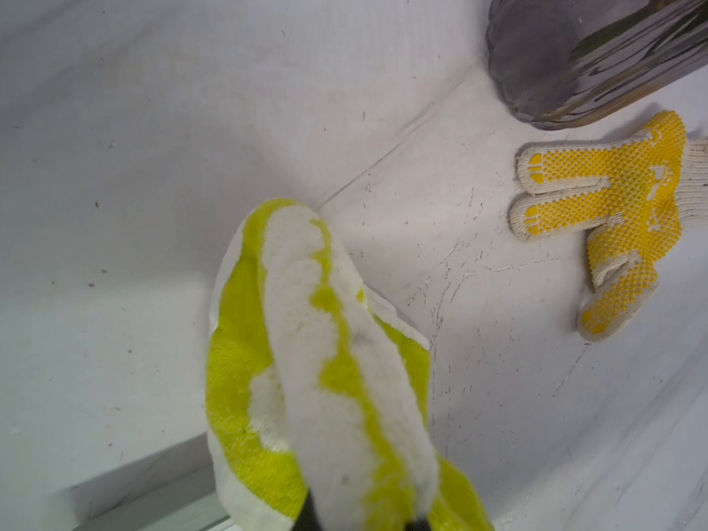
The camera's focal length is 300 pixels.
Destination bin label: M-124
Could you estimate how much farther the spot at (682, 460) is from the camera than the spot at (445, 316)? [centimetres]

about 8.0 centimetres

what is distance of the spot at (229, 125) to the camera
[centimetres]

about 15.3 centimetres

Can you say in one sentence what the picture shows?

A white and yellow-green piece of fabric is in the foreground over a pale, marbled surface, with a yellow dotted glove and a clear, ribbed container lying nearby.

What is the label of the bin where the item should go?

The item should go in the bin labelled M-124.

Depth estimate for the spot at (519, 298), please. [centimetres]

about 20.8 centimetres

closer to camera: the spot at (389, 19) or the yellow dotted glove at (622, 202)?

the spot at (389, 19)

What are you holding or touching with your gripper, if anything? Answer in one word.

Fabric

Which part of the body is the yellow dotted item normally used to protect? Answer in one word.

Hands

